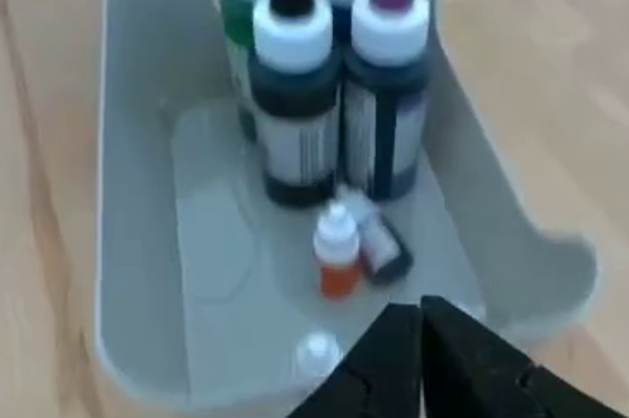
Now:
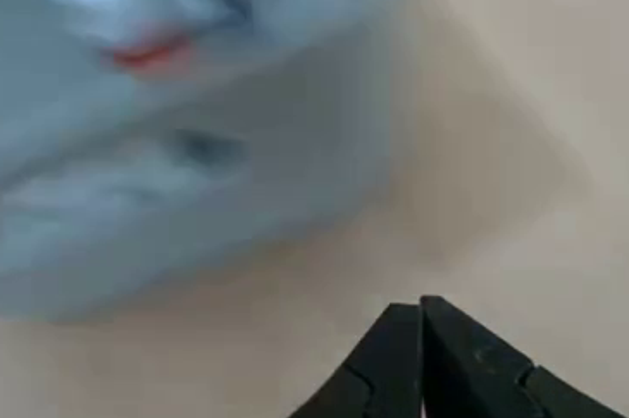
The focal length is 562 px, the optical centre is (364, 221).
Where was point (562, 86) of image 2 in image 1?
[612, 331]
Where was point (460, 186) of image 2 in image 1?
hidden
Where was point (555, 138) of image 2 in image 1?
[610, 365]
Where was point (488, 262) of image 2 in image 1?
out of view
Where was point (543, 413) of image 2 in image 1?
on the gripper
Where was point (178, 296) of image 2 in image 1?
out of view
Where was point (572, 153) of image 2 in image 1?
[622, 377]
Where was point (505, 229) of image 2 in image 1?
out of view
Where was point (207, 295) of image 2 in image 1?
out of view
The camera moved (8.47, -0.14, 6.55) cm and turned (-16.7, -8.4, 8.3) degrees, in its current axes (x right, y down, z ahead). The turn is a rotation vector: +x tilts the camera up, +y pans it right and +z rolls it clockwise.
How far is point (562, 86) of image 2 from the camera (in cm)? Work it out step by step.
Same point in image 1: (612, 331)
Lens distortion: small
With the camera's turn undone = (612, 331) rotated by (16.7, 8.4, -8.3) degrees = (719, 122)
Parallax in x = 719 - 562 = 157 px
Pixels from centre = 719 - 364 = 355 px
Depth = (focal length * move right - pixels from centre * move ahead) / parallax = (562 * 8.47 - 355 * 6.55) / 157 = (4760.14 - 2325.25) / 157 = 2434.89 / 157 = 15.5 cm
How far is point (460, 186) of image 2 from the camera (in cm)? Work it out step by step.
Same point in image 1: hidden, so can't triangulate
Depth by eye ~ 15.0 cm
